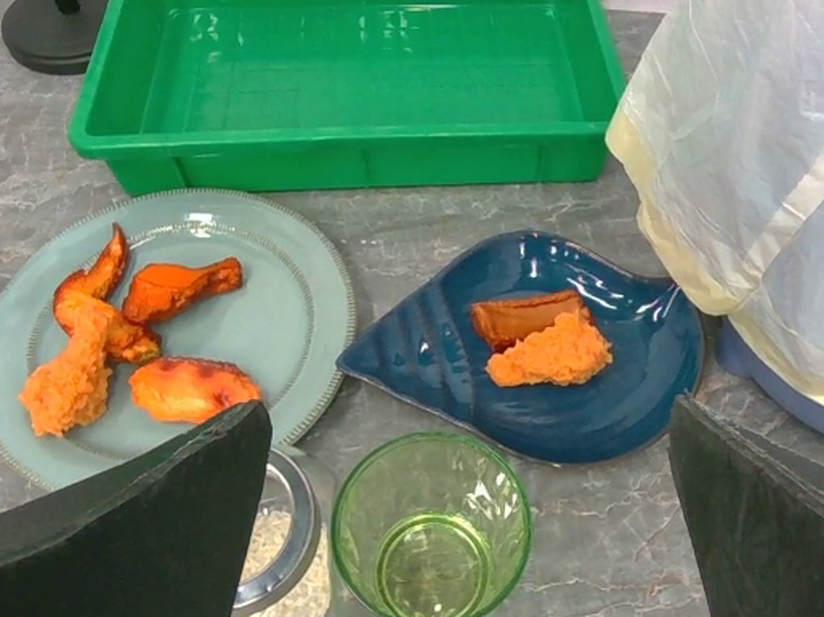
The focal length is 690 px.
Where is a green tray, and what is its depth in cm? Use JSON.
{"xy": [303, 68], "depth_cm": 56.9}
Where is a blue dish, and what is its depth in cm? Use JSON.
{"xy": [422, 353], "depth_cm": 41.5}
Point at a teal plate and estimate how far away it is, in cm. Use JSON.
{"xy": [274, 326], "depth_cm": 42.9}
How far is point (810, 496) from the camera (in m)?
0.090
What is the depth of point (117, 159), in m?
0.442
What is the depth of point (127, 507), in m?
0.090
